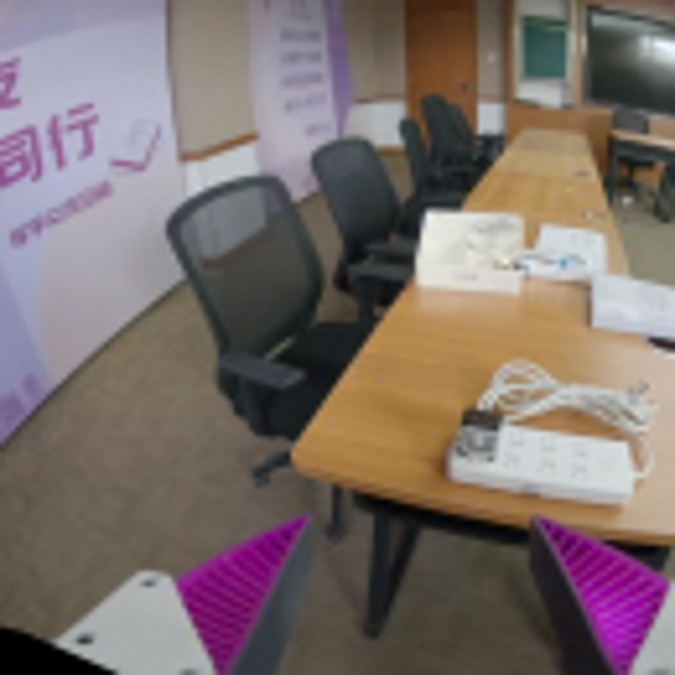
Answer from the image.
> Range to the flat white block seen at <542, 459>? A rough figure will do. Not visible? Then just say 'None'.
49 centimeters
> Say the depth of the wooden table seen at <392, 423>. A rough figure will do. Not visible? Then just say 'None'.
62 centimeters
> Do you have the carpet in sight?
yes
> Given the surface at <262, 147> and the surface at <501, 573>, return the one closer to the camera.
the surface at <501, 573>
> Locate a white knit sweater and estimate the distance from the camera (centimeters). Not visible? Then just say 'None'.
None
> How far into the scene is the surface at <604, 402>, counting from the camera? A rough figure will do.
53 centimeters
